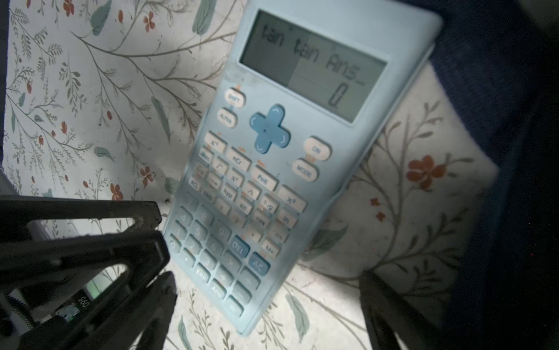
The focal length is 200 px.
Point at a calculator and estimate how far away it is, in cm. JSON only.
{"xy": [325, 62], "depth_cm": 7.9}
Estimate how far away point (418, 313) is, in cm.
6.9
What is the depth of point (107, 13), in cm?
15.4
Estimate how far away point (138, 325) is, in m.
0.065
